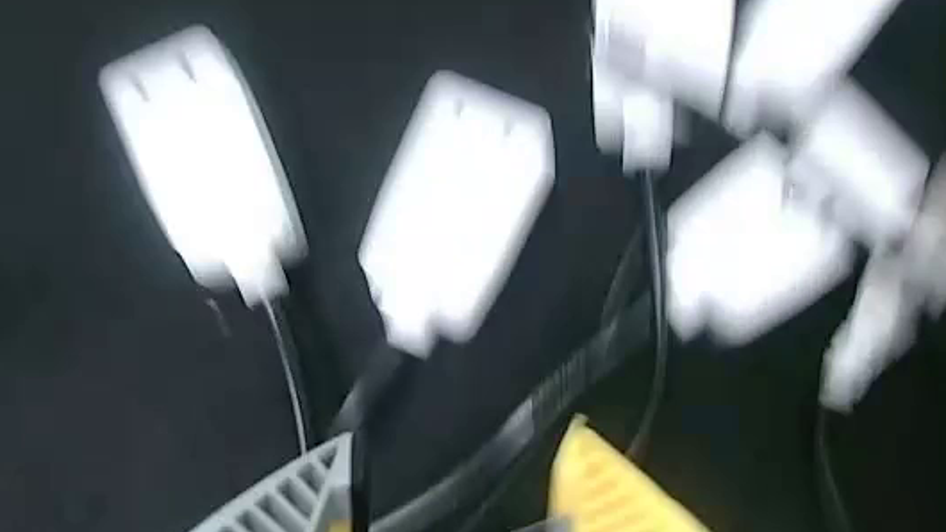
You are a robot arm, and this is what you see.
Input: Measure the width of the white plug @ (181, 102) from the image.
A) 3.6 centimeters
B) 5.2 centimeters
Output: A)
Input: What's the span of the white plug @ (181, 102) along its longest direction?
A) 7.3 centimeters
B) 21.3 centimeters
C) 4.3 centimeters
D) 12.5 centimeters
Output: A)
